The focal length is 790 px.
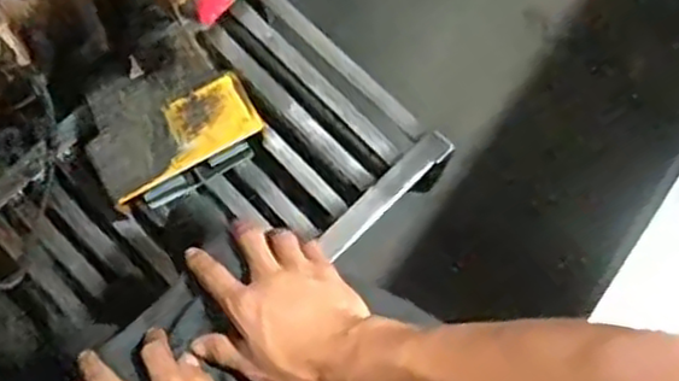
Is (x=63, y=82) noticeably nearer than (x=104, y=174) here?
No

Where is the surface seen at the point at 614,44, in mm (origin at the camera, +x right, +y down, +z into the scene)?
(489, -261, 1427)

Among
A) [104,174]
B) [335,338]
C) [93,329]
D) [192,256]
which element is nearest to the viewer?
[335,338]

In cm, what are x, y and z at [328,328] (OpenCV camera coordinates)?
(-0.8, 9.9, 57.3)

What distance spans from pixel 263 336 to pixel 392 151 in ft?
2.215

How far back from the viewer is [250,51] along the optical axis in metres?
1.232

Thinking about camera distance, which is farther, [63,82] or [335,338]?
[63,82]

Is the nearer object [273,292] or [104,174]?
[273,292]

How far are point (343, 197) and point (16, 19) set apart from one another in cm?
54.9

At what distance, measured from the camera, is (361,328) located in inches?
22.07

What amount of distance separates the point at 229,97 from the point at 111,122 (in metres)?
0.173

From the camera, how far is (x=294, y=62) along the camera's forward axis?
1.227m

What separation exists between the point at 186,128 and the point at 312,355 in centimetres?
56.1

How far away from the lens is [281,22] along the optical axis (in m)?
1.240

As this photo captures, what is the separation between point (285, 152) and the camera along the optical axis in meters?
1.208

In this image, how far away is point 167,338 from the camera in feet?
2.122

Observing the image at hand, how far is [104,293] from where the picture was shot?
1185mm

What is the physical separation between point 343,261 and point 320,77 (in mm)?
285

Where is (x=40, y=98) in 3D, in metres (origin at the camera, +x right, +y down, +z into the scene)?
(-0.454, -0.140, 1.188)

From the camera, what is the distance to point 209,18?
1.215 meters

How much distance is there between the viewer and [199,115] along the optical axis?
1.061m

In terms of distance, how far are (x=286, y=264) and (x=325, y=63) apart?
66.1 cm

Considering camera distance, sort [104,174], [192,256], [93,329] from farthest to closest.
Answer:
[93,329] > [104,174] > [192,256]
